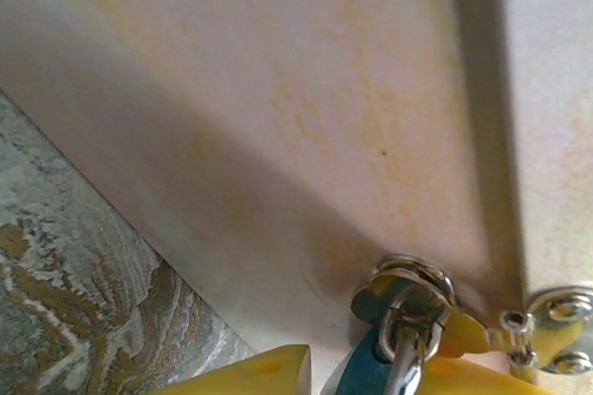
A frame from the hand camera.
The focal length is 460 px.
### Going by the photo, to move the round silvery hasp plate at (573, 325) to where the thin silvery shackle at (402, 393) is, would you go right or left?
left

### Should the round silvery hasp plate at (573, 325) go down or up in the frame in order to reach the thin silvery shackle at (402, 393)?
down

